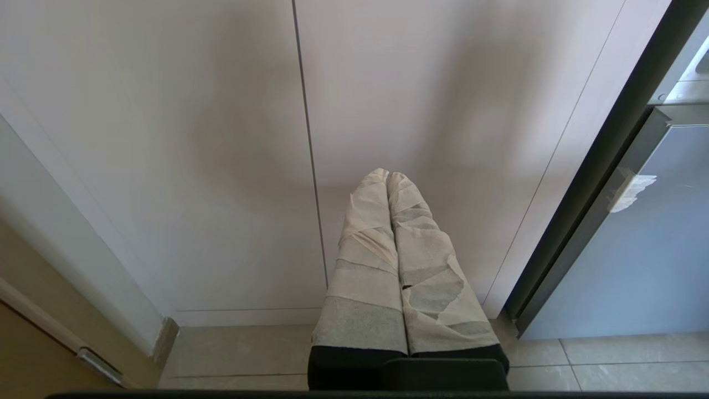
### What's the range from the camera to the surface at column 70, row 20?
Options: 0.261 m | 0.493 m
0.493 m

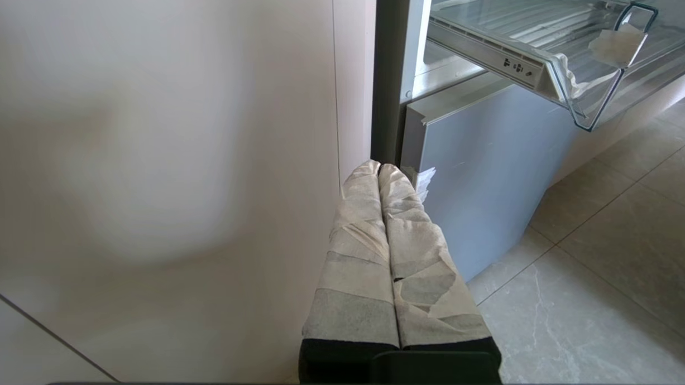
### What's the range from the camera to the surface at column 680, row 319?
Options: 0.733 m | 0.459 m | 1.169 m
1.169 m

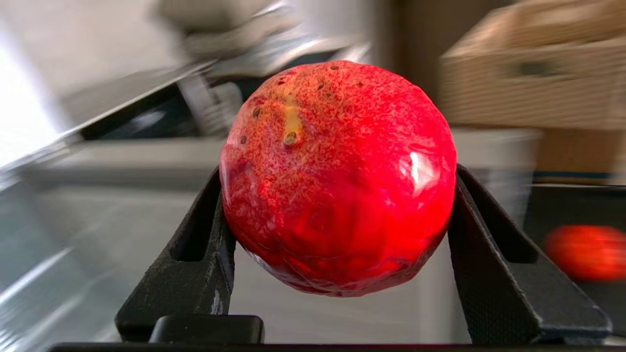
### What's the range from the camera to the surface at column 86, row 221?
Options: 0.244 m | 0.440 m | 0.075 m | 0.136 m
0.440 m

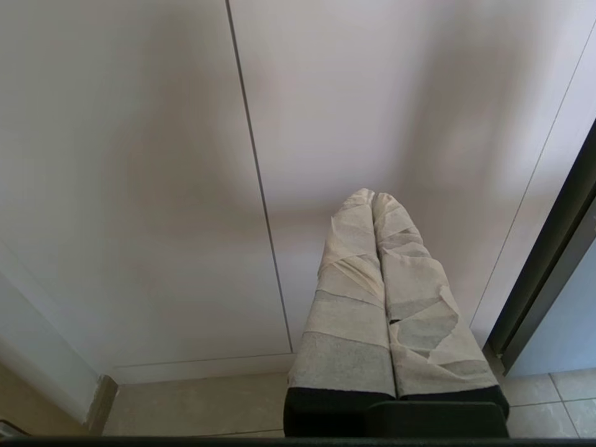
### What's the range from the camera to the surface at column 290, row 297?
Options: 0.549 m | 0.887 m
0.887 m

